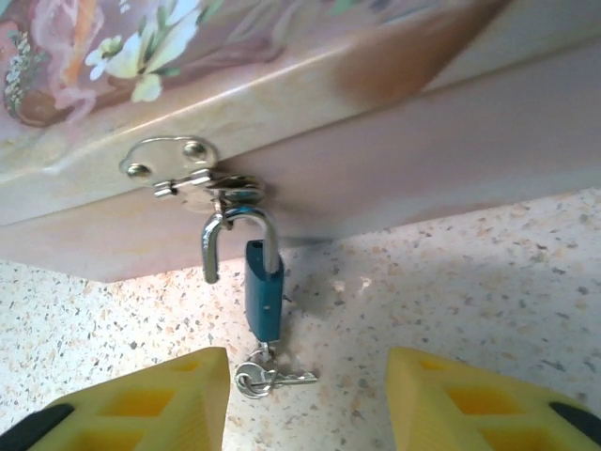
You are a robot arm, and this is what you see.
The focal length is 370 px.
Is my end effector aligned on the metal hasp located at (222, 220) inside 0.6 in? no
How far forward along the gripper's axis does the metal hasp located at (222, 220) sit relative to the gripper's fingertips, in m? 0.016 m in the pointing direction.
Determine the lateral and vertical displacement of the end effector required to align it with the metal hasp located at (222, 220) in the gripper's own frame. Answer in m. The gripper should go 0.022 m left and 0.033 m up.
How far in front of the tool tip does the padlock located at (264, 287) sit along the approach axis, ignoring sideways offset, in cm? 2.3 cm or so.
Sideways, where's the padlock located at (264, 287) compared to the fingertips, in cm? Probably 1.3 cm left.
